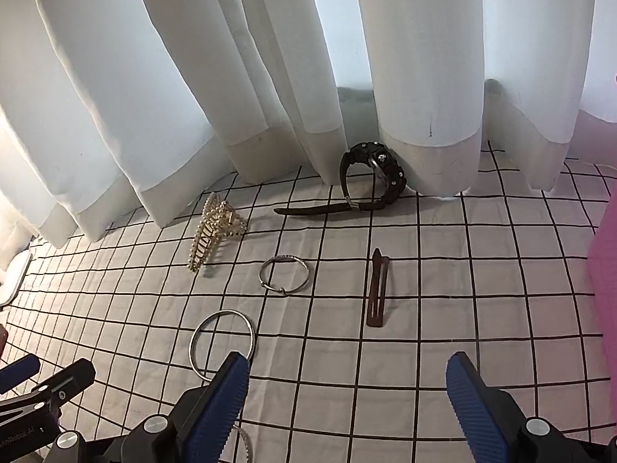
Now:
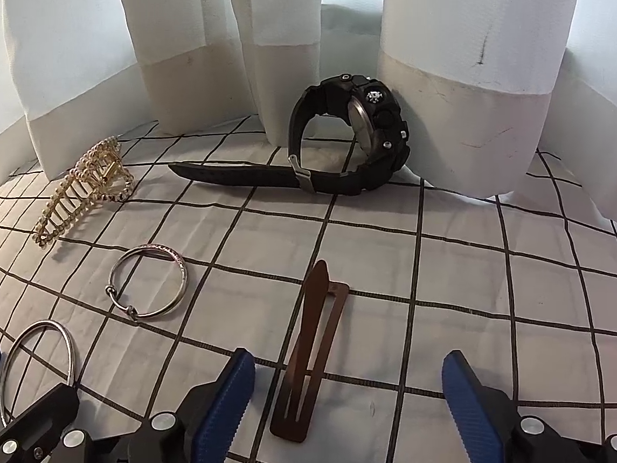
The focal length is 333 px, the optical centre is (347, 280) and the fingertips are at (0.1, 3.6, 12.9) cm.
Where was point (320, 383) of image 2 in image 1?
[384, 301]
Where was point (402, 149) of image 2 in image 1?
[402, 181]
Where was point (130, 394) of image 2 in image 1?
[294, 327]
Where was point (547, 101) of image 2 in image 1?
[478, 135]
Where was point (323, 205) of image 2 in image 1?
[367, 217]
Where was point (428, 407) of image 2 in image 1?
[433, 302]
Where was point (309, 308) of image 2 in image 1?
[375, 270]
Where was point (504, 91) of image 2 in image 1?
[446, 145]
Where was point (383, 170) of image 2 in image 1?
[395, 194]
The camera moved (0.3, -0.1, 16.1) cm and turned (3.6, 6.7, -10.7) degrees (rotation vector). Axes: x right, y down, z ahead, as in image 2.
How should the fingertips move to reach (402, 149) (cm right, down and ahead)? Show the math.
In image 1: (402, 181)
Lens distortion: small
With the camera's turn undone = (402, 181) rotated by (-3.6, -6.7, 10.7) degrees = (377, 213)
Parallax in y = 213 − 149 = 64 px
Pixels from centre = 213 − 280 = -67 px
Depth = (focal length × move down − pixels from centre × move ahead) ÷ parallax = (333 × (-0.1) − (-67) × 16.1) ÷ 64 = (-33.3 − (-1078.7)) ÷ 64 = 1045.4 ÷ 64 = 16.3 cm
Right of the camera ≈ 2.9 cm
Down from the camera ≈ -6.9 cm
Offset = (right, down, depth) − fingertips = (2.9, -6.9, 16.3) − (0.1, 3.6, 12.9) = (2.8, -10.5, 3.4) cm
Is that point where the fingertips would close? no
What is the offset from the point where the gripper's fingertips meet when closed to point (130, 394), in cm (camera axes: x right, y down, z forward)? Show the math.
In image 1: (294, 327)
Lens distortion: too large to triangulate
Estimated depth ≈ 11.1 cm
Right of the camera ≈ -9.1 cm
Down from the camera ≈ 4.8 cm
Offset = (right, down, depth) − fingertips = (-9.1, 4.8, 11.1) − (0.1, 3.6, 12.9) = (-9.2, 1.2, -1.8) cm
Is that point where the fingertips would close? no
